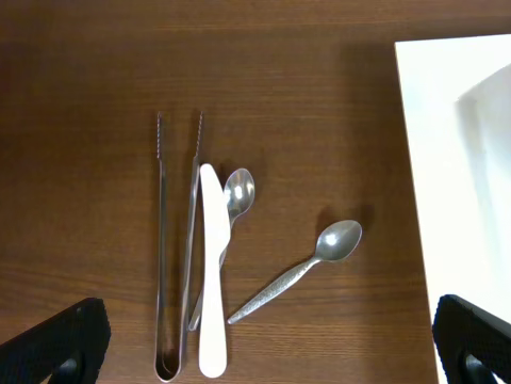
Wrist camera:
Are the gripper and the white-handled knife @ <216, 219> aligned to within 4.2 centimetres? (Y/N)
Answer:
N
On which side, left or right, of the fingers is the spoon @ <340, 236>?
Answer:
Looks like right.
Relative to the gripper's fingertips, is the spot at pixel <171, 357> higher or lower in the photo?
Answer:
In the photo, the spot at pixel <171, 357> appears lower than the gripper's fingertips.
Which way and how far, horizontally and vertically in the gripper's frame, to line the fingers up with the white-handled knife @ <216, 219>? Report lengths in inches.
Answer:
The gripper should go 1.9 inches to the left and 3.2 inches down.
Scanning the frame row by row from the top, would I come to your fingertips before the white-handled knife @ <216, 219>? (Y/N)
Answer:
N.
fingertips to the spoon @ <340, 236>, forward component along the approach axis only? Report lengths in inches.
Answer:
Estimated 6.4 inches.
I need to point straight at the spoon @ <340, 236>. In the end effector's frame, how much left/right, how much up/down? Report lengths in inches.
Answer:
Aligning the claw with the spoon @ <340, 236> in the gripper frame takes 2.1 inches to the right and 3.2 inches down.
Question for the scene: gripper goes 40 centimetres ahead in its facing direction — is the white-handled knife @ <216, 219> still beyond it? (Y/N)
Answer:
N
